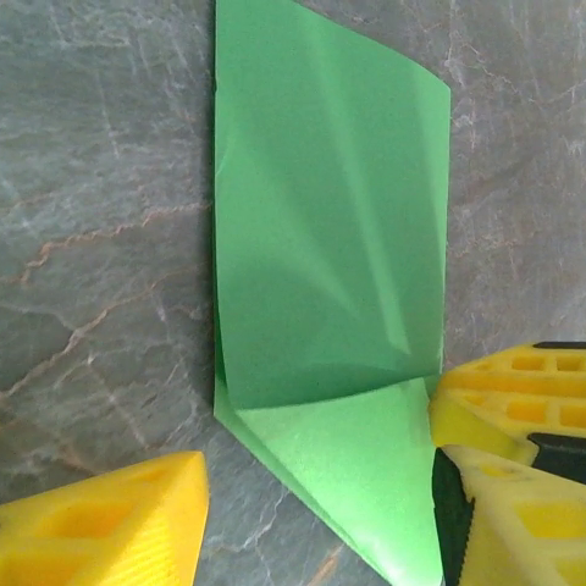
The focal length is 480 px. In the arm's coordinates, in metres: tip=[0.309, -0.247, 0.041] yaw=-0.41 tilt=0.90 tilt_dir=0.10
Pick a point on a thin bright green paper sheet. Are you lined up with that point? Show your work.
Thin bright green paper sheet: pixel (333, 122)
Spot straight below the gripper: (231, 438)
Gap right in the image ≈ 0.034 m
Gap up in the image ≈ 0.079 m
Image right, in the arm's axes = (cos(yaw), sin(yaw)) = (cos(-0.41), sin(-0.41)) = (0.917, -0.399)
Image up, in the arm's axes = (-sin(yaw), cos(yaw)) = (0.399, 0.917)
Move = gap right * image right + gap up * image up = 0.034 * (0.917, -0.399) + 0.079 * (0.399, 0.917) = (0.063, 0.059) m
Target = tip + move = (0.309, -0.247) + (0.063, 0.059) = (0.372, -0.188) m
Distance to move = sqrt(0.063^2 + 0.059^2) = 0.086 m
Lined up (within 0.02 m)? 0.086 >= 0.02, so no
